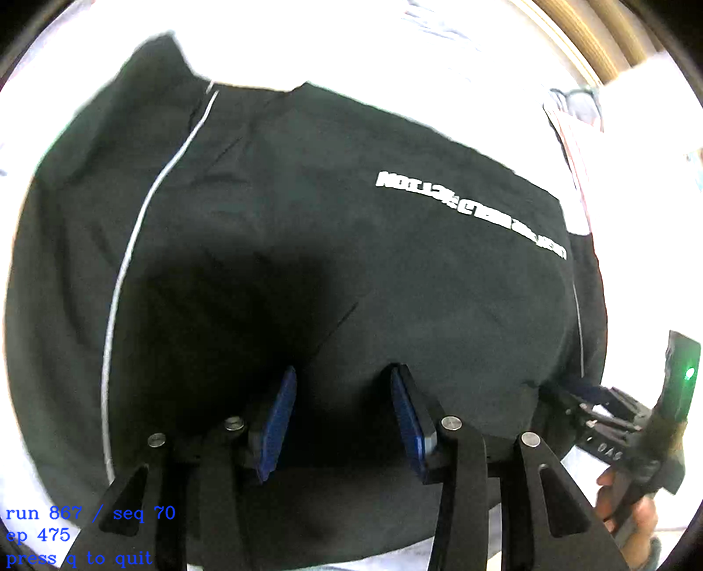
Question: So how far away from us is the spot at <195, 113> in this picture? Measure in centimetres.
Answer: 11.4 centimetres

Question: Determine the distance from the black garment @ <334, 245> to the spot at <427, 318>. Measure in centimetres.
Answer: 5.8 centimetres

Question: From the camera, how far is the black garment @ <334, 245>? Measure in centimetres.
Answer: 12.5 centimetres

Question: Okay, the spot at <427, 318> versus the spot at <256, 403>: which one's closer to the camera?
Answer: the spot at <256, 403>

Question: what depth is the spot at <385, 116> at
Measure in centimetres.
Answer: 15.3 centimetres

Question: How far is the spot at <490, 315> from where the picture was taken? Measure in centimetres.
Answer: 14.7 centimetres

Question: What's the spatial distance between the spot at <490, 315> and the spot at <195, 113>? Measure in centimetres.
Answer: 21.4 centimetres

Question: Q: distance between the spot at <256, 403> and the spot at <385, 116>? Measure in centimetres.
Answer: 18.3 centimetres

